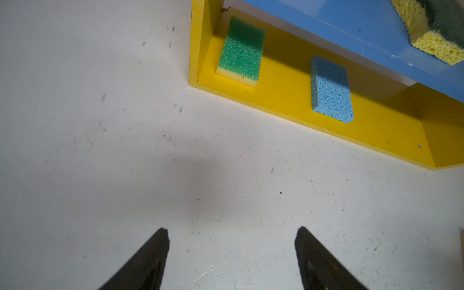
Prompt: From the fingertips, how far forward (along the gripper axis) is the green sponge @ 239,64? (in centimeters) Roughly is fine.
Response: 22 cm.

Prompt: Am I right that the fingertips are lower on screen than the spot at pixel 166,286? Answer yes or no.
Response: No.

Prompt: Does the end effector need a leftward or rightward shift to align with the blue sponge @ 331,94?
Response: Right.

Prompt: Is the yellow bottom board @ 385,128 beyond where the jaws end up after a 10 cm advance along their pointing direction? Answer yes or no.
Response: Yes.

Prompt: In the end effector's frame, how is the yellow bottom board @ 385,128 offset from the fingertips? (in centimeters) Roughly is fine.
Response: 31 cm to the right, 4 cm down and 24 cm forward.

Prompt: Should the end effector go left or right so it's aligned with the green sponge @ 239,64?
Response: Right.

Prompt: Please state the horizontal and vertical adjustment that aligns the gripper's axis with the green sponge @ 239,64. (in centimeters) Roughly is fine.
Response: 1 cm to the right and 7 cm up.

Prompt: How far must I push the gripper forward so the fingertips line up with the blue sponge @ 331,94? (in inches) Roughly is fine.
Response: 9 in.

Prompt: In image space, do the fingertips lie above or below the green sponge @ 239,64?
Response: Below.

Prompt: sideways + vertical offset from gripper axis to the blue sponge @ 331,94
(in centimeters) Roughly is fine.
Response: 18 cm to the right and 3 cm up.

